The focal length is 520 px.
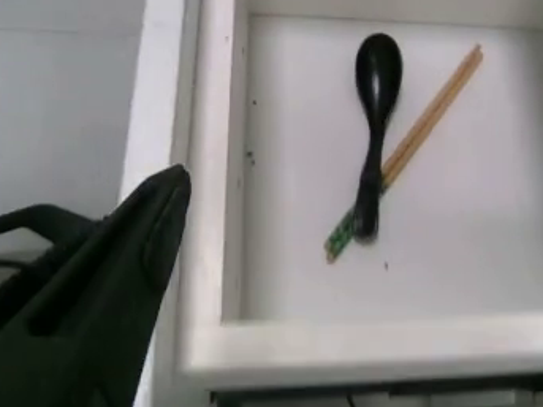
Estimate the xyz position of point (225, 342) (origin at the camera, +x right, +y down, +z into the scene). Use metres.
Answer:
(-0.018, 0.056, 0.215)

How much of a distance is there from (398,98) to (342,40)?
0.07m

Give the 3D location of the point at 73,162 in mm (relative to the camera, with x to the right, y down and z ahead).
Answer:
(-293, -62, 835)

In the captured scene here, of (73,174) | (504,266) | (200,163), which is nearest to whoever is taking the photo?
(200,163)

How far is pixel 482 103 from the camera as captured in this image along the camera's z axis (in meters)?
0.39

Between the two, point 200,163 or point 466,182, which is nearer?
point 200,163

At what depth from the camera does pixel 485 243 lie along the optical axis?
35.4 cm

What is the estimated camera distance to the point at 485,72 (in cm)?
40.0

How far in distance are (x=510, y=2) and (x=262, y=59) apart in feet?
0.69

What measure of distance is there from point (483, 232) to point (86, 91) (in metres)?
0.68

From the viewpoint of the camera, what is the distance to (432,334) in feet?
0.69

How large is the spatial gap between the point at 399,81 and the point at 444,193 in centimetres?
9.9

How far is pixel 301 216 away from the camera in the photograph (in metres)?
0.38

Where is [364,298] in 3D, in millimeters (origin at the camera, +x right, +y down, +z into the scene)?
(65, 66, 353)

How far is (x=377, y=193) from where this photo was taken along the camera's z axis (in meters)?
0.37

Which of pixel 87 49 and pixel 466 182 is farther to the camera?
pixel 87 49

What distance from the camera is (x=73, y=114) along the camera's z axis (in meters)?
0.84

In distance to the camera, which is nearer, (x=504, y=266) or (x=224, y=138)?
(x=224, y=138)

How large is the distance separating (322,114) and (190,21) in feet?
0.54

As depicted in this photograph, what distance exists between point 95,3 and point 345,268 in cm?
73.2

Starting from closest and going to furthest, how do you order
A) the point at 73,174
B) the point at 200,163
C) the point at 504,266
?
the point at 200,163 < the point at 504,266 < the point at 73,174

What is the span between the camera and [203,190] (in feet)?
0.79

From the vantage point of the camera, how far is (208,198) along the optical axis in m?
0.24
